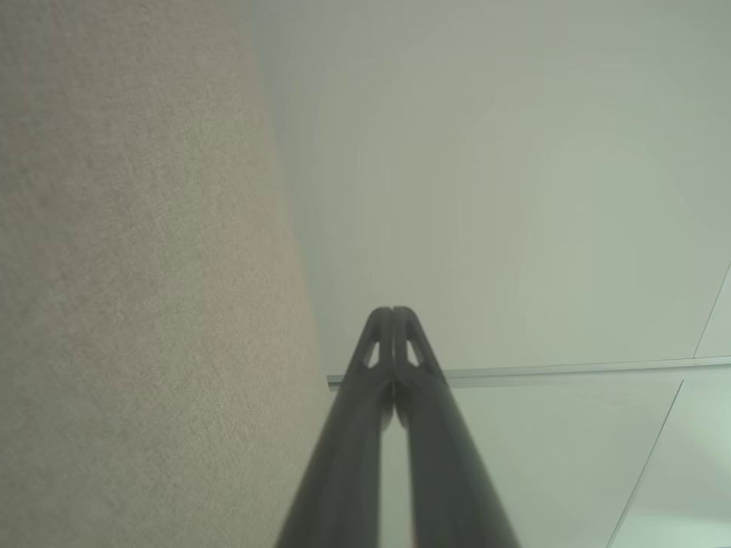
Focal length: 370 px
Question: which one closer to camera, the surface at (225, 133) or the surface at (445, 141)? Reply in plain English.
Answer: Between the surface at (225, 133) and the surface at (445, 141), the one that comes first in depth is the surface at (225, 133).

Question: Give the depth of the surface at (454, 142) relative to the camera. No need to be exact. Reply in plain English.
Answer: Seen from the camera, the surface at (454, 142) lies at a depth of 58 cm.

Question: is the camera less than 20 cm away from the surface at (15, 462)
Answer: yes

Question: Checking: how far is the surface at (130, 340) from my camera right now? No need to be exact. Reply in plain English.
Answer: From where the picture was taken, the surface at (130, 340) is about 19 cm away.

Question: Which would the camera see as farther away: the surface at (31, 466) or the surface at (125, 415)? Reply in plain English.
Answer: Checking the surface at (31, 466) against the surface at (125, 415), the farther from the camera turns out to be the surface at (125, 415).

